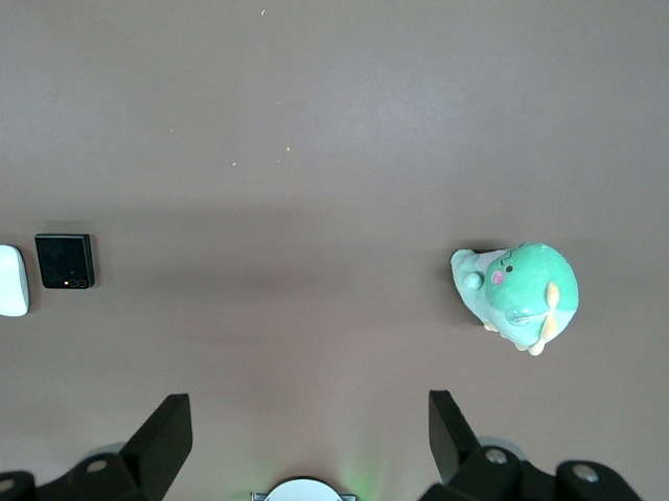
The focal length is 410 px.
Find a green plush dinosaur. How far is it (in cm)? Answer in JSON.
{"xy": [516, 295], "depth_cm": 45.8}
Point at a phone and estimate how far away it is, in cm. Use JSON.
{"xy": [65, 261], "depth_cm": 59.2}
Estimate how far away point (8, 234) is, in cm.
60.0
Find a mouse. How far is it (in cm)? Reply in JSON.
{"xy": [12, 280], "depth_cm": 59.5}
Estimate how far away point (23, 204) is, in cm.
58.9
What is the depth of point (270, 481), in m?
0.709
